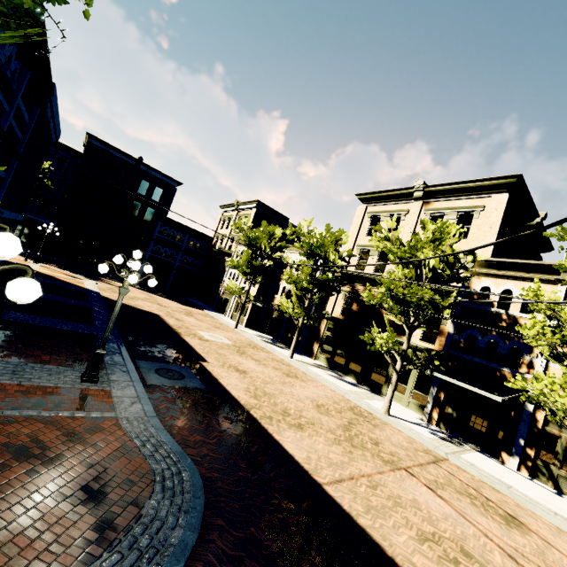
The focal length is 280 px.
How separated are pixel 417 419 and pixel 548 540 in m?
7.91

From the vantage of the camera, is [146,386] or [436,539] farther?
[146,386]

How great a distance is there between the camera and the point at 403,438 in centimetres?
1222

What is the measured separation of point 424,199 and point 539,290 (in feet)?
40.0

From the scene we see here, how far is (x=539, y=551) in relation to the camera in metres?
7.16

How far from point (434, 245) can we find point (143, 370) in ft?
46.1

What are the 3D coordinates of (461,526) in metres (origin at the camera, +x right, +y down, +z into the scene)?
(4.42, 6.05, 7.05)

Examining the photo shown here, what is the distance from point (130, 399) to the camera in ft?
24.1

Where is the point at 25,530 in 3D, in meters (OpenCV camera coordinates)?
(-3.24, 3.09, 3.55)

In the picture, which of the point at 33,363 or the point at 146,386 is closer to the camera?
the point at 33,363

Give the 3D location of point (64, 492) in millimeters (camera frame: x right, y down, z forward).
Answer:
(-3260, 3102, 4215)

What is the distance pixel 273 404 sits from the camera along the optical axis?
10.9 m

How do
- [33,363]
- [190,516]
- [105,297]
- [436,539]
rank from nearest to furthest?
1. [190,516]
2. [436,539]
3. [33,363]
4. [105,297]

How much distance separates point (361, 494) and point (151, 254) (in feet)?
127

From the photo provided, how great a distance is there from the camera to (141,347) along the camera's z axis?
40.0ft

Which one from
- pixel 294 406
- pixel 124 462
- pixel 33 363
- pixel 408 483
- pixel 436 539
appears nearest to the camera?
pixel 124 462

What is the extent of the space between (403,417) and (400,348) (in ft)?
16.1

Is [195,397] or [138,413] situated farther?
[195,397]

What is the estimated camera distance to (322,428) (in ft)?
33.5

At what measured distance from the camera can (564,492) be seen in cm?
1157

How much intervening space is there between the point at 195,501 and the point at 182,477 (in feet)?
2.09

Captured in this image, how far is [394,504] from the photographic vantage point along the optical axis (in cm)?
701

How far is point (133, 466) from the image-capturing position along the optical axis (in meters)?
5.24
